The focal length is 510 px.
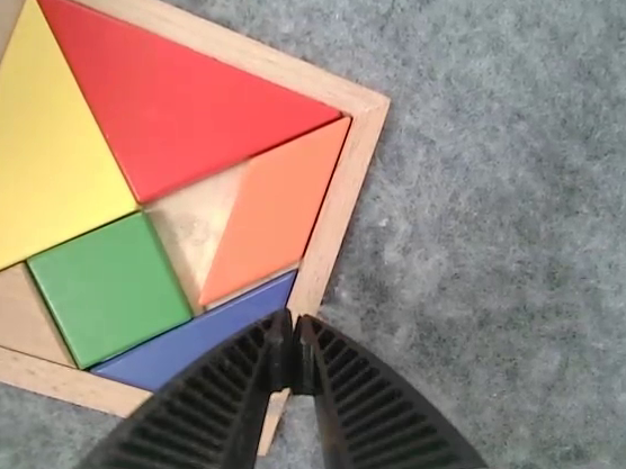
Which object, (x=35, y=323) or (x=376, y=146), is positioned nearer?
(x=35, y=323)

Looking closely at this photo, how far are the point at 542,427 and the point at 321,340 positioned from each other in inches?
4.15

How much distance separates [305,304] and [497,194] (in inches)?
3.07

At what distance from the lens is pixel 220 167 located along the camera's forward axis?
0.157m

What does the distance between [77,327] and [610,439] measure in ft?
0.607

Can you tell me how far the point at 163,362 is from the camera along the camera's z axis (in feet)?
0.506

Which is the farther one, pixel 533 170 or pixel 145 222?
pixel 533 170

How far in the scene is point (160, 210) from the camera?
0.159 m

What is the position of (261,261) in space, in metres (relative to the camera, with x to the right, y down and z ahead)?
(-0.016, 0.008, 0.159)

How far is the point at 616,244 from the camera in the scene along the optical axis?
7.19 inches

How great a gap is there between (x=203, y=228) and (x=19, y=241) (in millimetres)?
51

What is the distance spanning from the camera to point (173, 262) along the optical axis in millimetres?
159

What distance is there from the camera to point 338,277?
16.9 centimetres

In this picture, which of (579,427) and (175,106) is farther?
(579,427)

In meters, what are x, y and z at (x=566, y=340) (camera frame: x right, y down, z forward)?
(0.091, 0.038, 0.179)

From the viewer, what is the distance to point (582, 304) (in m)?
0.180

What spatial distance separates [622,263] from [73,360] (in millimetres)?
188

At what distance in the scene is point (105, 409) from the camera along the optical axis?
5.98 inches

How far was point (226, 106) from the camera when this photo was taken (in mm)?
158

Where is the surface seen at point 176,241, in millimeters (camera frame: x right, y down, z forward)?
(-43, 2, 160)

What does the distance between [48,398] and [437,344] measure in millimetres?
125
